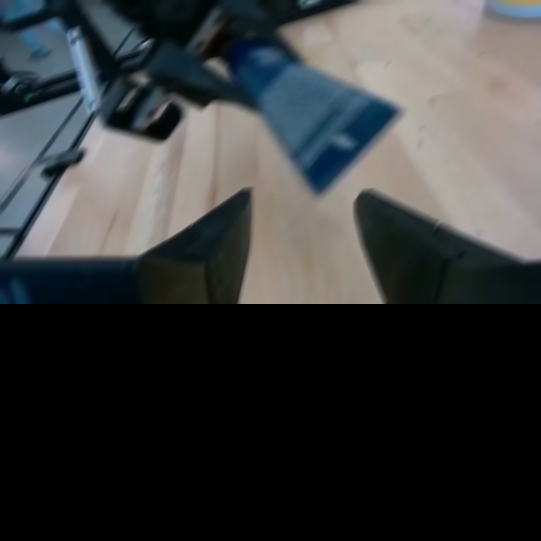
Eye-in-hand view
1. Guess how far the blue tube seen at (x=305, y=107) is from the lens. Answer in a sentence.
From the lens, the blue tube seen at (x=305, y=107) is about 127mm away.
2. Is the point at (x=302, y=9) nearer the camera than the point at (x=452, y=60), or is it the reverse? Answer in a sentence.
Comparing how far the point at (x=302, y=9) and the point at (x=452, y=60) are from the camera, the nearer is the point at (x=452, y=60).
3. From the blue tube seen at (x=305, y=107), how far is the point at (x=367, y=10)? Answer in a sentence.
The direct distance between the blue tube seen at (x=305, y=107) and the point at (x=367, y=10) works out to 444mm.
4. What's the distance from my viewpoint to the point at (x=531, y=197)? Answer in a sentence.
The point at (x=531, y=197) is at a depth of 200mm.
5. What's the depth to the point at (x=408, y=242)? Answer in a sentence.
The depth of the point at (x=408, y=242) is 71mm.
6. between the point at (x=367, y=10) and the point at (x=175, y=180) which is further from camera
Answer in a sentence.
Of the point at (x=367, y=10) and the point at (x=175, y=180), the one with the larger depth is the point at (x=367, y=10).
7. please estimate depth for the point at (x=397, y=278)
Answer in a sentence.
The range from the camera to the point at (x=397, y=278) is 77mm.
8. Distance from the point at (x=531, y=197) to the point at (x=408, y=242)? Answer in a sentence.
In the real scene, the point at (x=408, y=242) and the point at (x=531, y=197) are separated by 199mm, point to point.
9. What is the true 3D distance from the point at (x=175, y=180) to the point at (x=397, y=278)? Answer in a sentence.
The distance from the point at (x=175, y=180) to the point at (x=397, y=278) is 280mm.
